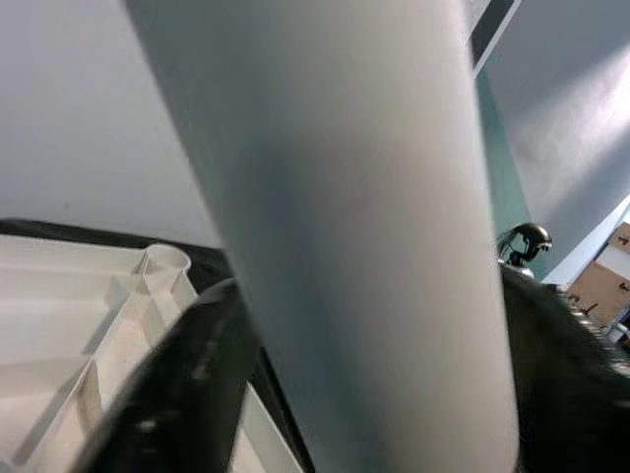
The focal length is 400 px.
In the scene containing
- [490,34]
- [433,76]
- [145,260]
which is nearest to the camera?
[433,76]

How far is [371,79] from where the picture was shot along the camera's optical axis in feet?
0.166

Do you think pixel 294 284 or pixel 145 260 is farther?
pixel 145 260

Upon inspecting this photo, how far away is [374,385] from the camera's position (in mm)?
60

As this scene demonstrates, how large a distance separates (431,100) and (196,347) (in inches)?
2.13

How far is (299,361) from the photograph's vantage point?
0.065 metres

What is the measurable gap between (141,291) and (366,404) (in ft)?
1.397

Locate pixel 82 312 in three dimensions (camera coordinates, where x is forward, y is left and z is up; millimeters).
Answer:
(381, 230, -73)

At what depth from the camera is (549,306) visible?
0.068m

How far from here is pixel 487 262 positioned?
6.3cm

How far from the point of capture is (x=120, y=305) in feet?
1.372

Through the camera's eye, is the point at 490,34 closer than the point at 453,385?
No

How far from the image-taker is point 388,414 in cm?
6.1

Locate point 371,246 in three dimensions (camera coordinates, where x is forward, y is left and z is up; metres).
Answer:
(0.055, -0.007, -0.001)

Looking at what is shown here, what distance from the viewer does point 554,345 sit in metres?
0.064

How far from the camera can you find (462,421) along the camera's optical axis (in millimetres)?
63

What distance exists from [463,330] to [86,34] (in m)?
0.554

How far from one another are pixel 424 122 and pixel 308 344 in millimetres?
37

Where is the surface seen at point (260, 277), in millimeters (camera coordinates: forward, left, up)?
(63, 9, -6)

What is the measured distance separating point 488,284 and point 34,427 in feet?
1.039

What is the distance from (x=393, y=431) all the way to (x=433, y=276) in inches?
1.01

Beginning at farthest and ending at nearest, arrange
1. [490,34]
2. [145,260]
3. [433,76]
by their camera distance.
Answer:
[490,34], [145,260], [433,76]

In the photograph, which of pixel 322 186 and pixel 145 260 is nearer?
pixel 322 186
